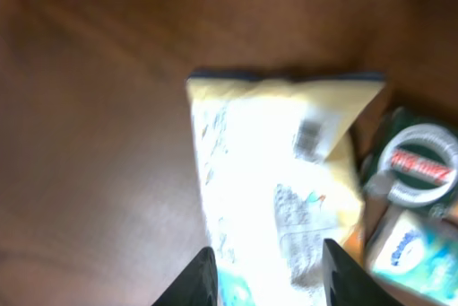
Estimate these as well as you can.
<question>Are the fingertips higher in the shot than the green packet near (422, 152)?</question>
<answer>no</answer>
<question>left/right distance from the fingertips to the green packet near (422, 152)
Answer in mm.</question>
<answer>113 millimetres to the right</answer>
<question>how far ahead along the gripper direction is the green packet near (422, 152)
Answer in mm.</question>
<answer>115 millimetres</answer>
